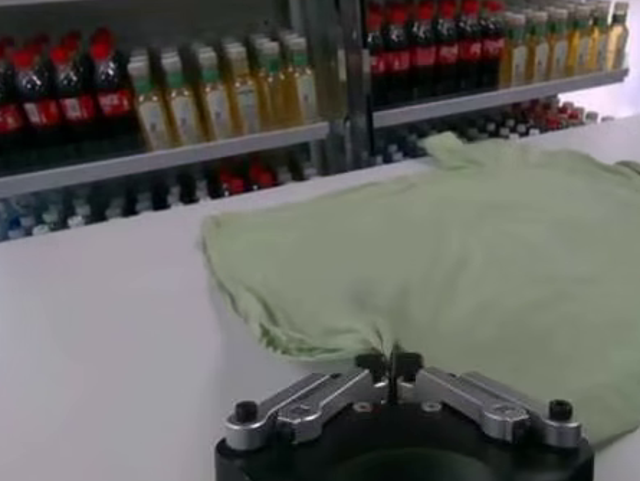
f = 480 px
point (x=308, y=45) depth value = 115.9 cm.
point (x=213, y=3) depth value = 132.5 cm.
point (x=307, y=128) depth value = 118.6 cm.
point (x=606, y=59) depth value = 137.7 cm.
